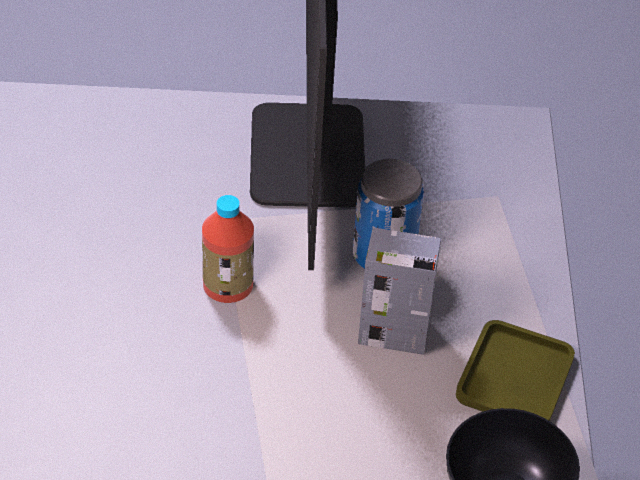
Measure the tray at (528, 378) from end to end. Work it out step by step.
Physical size ~ 12.5 cm
Edges: (469, 358), (561, 389)
Apparent size = sqrt((561 - 469)**2 + (389 - 358)**2) = 97 px
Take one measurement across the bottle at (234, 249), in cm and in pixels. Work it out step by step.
Physical size ~ 6.7 cm
Edges: (202, 249), (253, 249)
Apparent size = 253 - 202 = 51 px
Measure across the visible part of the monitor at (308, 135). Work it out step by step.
Physical size ~ 16.9 cm
Edges: (251, 135), (363, 135)
Apparent size = 363 - 251 = 112 px
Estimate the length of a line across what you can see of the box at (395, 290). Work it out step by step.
Physical size ~ 8.8 cm
Edges: (363, 286), (432, 295)
Apparent size = sqrt((432 - 363)**2 + (295 - 286)**2) = 70 px
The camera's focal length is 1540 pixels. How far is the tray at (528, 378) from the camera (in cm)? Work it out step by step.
Distance from the camera = focal length * physical size / apparent size = 1540 * 12.5 / 97 = 198.5 cm
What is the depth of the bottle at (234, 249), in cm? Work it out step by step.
Distance from the camera = focal length * physical size / apparent size = 1540 * 6.7 / 51 = 202.3 cm
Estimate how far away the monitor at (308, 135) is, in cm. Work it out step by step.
Distance from the camera = focal length * physical size / apparent size = 1540 * 16.9 / 112 = 232.4 cm
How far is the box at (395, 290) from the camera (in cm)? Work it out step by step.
Distance from the camera = focal length * physical size / apparent size = 1540 * 8.8 / 70 = 193.6 cm
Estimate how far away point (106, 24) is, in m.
3.631
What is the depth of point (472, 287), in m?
2.126
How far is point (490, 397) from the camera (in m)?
1.988
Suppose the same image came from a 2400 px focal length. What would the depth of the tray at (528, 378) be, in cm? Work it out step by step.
Distance from the camera = focal length * physical size / apparent size = 2400 * 12.5 / 97 = 309.3 cm
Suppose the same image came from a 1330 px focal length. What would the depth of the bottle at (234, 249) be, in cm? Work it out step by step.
Distance from the camera = focal length * physical size / apparent size = 1330 * 6.7 / 51 = 174.7 cm
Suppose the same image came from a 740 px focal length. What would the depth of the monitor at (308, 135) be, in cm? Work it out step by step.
Distance from the camera = focal length * physical size / apparent size = 740 * 16.9 / 112 = 111.7 cm
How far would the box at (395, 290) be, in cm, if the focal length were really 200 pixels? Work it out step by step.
Distance from the camera = focal length * physical size / apparent size = 200 * 8.8 / 70 = 25.1 cm
